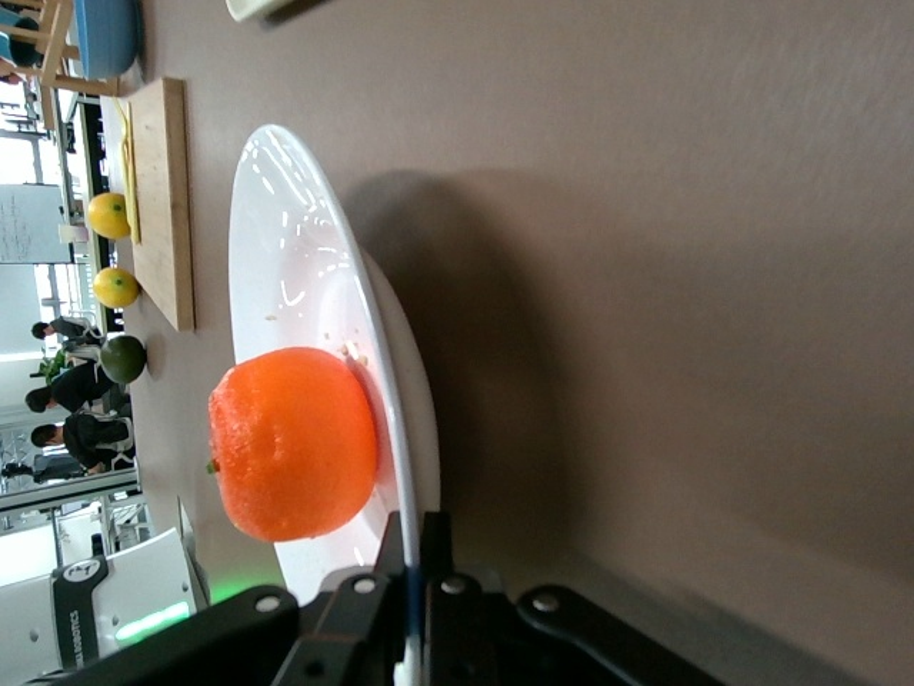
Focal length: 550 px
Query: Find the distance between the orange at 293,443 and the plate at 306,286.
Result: ~8.5 centimetres
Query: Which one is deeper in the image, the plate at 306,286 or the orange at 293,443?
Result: the plate
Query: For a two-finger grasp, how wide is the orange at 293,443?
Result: ~5.8 centimetres
